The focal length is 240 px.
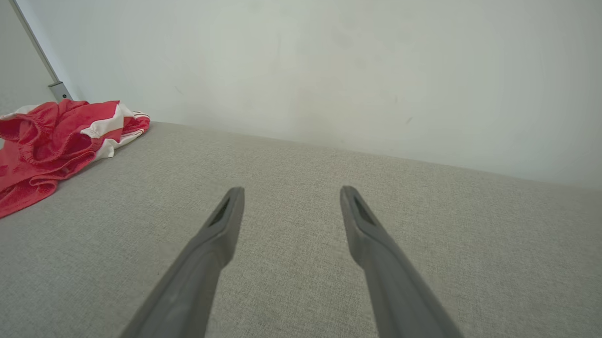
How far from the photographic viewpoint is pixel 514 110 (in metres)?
0.371

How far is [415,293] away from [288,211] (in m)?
0.190

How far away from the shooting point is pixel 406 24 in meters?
0.362

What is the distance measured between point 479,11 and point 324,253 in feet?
1.274

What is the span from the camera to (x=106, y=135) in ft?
1.167

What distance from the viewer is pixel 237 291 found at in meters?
0.183

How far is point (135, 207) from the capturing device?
0.852 feet

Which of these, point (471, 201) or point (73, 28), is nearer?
point (471, 201)

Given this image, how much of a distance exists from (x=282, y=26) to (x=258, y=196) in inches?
13.13

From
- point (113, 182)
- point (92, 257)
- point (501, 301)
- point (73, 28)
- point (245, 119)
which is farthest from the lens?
point (73, 28)

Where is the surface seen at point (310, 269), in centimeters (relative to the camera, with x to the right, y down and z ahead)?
(0.8, 8.2, 19.4)

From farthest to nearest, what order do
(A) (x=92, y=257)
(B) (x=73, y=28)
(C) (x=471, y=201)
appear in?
1. (B) (x=73, y=28)
2. (C) (x=471, y=201)
3. (A) (x=92, y=257)

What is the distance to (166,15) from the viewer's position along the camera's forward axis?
50.5 cm

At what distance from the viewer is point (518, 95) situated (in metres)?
0.358

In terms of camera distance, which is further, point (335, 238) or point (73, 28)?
point (73, 28)

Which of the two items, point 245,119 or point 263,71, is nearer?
point 263,71

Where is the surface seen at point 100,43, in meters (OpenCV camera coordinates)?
(-0.542, -0.339, 0.621)

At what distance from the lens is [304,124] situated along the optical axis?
1.735ft

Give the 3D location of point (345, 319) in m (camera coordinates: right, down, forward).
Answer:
(0.030, 0.104, 0.165)

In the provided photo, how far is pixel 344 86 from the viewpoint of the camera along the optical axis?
0.451 m

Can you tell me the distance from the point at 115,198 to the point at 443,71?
49.4cm

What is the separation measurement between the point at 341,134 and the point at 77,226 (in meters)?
0.436

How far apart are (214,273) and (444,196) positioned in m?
0.264
